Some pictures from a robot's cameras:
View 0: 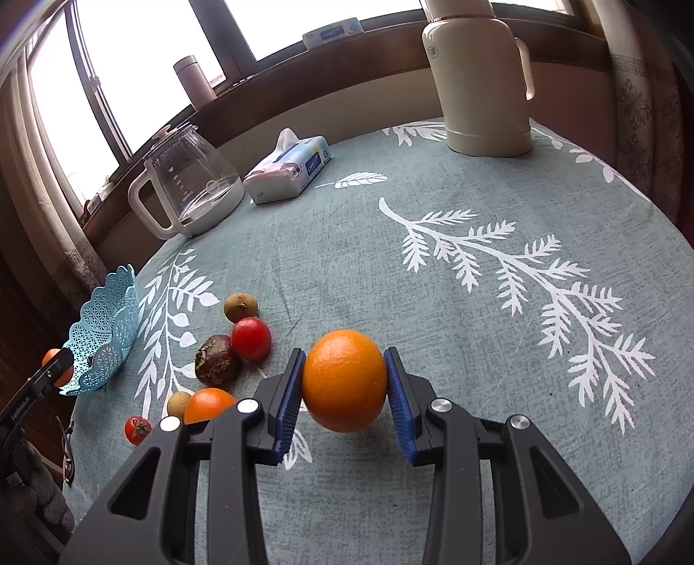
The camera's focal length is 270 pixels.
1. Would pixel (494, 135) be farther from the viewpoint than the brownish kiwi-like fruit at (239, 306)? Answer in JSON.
{"answer": true}
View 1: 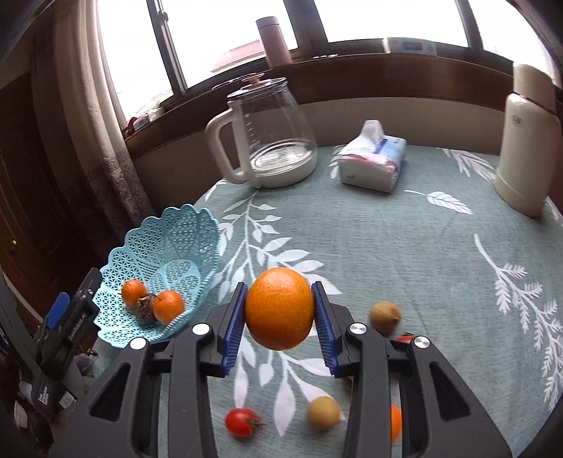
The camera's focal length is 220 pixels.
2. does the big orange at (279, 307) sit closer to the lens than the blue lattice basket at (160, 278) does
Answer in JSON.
{"answer": true}
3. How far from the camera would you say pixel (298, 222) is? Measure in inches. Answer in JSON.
{"answer_in": 11.7}
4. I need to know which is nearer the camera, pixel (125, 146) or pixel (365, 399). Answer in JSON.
{"answer": "pixel (365, 399)"}
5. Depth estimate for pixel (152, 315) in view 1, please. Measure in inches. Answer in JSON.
{"answer_in": 8.3}
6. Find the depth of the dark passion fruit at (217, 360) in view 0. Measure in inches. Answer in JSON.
{"answer_in": 6.6}
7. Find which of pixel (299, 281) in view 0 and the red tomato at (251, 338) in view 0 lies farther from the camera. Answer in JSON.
{"answer": "pixel (299, 281) in view 0"}
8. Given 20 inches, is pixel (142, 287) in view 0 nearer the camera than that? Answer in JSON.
{"answer": true}
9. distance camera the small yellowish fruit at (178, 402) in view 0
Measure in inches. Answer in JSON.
{"answer_in": 5.9}
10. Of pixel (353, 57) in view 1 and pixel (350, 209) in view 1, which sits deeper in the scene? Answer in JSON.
{"answer": "pixel (353, 57) in view 1"}
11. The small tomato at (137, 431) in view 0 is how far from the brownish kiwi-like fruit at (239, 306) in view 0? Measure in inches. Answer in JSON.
{"answer_in": 5.7}
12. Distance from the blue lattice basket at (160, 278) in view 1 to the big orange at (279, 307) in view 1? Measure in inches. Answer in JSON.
{"answer_in": 9.9}
